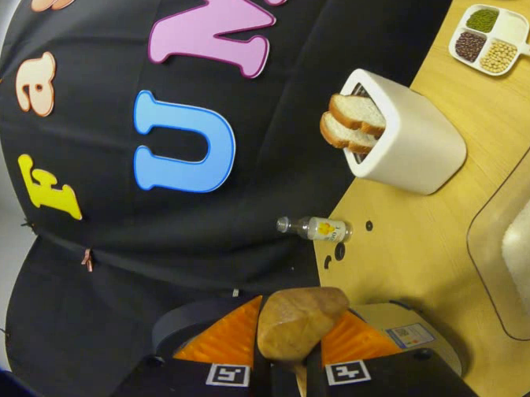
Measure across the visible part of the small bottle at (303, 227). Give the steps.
Physical size ≈ 19.2 cm
Edges: (276, 224), (350, 232)
Size in the image = sqrt((350 - 276)^2 + (232 - 224)^2) = 74 px
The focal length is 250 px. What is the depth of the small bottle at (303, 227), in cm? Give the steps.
Distance = focal length * physical size / size in the image = 250 * 19.2 / 74 = 64.9 cm
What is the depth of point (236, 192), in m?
0.706
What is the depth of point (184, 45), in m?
0.465
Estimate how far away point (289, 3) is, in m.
0.425
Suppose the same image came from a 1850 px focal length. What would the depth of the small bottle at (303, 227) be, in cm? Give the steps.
Distance = focal length * physical size / size in the image = 1850 * 19.2 / 74 = 480.0 cm
